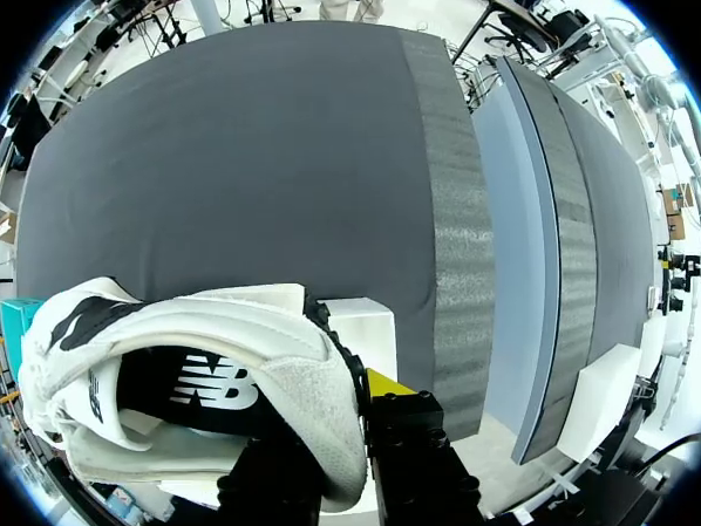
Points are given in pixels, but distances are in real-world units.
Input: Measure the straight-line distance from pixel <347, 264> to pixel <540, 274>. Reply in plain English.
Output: In the real scene, pixel <347, 264> and pixel <540, 274> are separated by 51.5 cm, point to point.
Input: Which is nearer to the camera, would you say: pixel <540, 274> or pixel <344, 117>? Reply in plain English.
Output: Checking pixel <540, 274> against pixel <344, 117>, the one with less depth is pixel <344, 117>.
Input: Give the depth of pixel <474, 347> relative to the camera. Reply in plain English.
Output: From the viewpoint of this photo, pixel <474, 347> is 39.4 cm away.
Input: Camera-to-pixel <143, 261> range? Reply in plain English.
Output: The camera sees pixel <143, 261> at a depth of 32.7 cm.
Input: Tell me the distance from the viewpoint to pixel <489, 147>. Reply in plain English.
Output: The camera is separated from pixel <489, 147> by 64.8 cm.
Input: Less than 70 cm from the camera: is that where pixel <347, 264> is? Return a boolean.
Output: True
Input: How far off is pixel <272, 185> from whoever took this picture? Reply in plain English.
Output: The photo places pixel <272, 185> at a depth of 36.2 cm.
